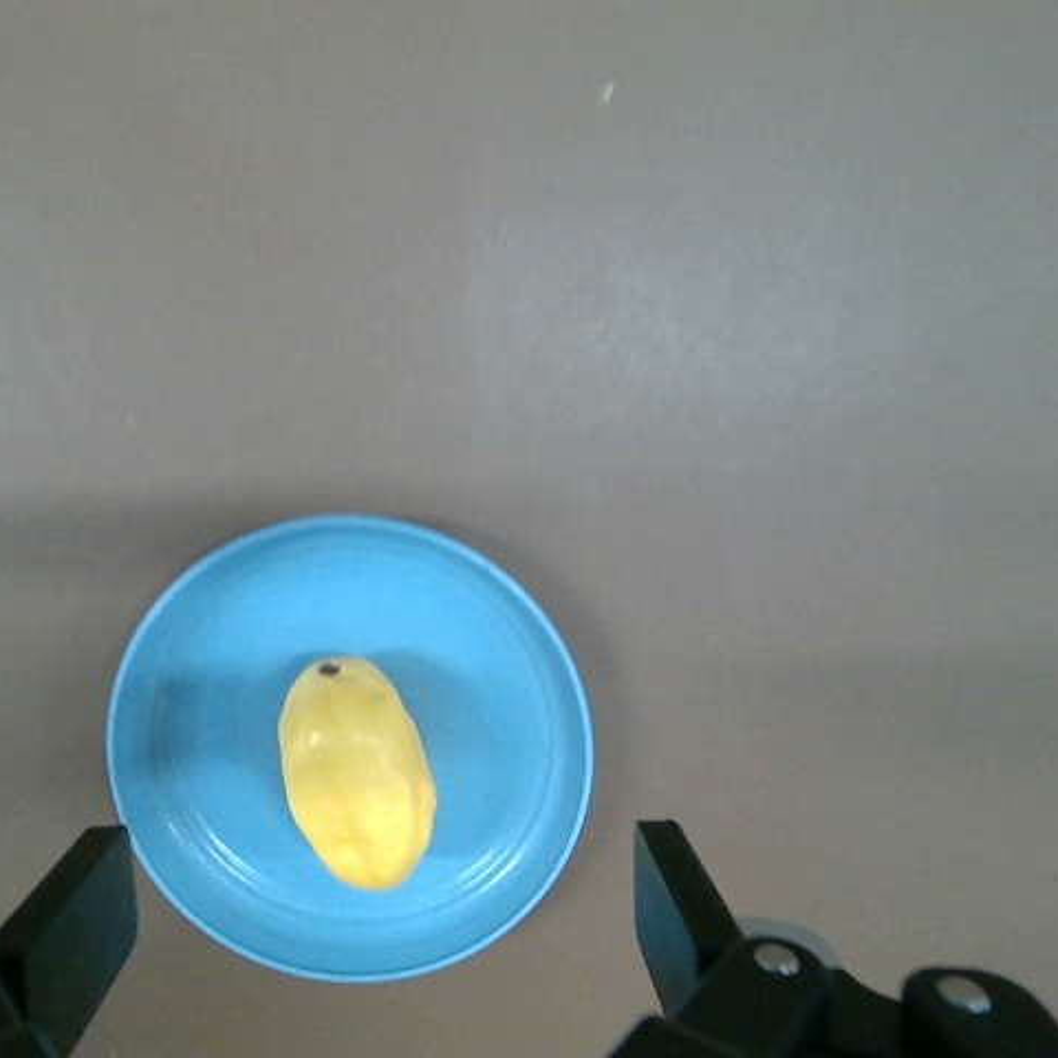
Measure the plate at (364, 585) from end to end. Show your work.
True span ≈ 19.4 cm
Opposite edges: (109, 748), (591, 748)
Apparent span = 591 − 109 = 482 px
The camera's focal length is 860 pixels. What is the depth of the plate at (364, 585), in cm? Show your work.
Depth = focal length × true span ÷ apparent span = 860 × 19.4 ÷ 482 = 34.6 cm
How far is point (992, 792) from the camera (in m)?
0.35
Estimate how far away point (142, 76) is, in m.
0.33
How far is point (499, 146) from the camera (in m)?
0.33
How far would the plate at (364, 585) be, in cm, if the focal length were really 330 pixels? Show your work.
Depth = focal length × true span ÷ apparent span = 330 × 19.4 ÷ 482 = 13.3 cm
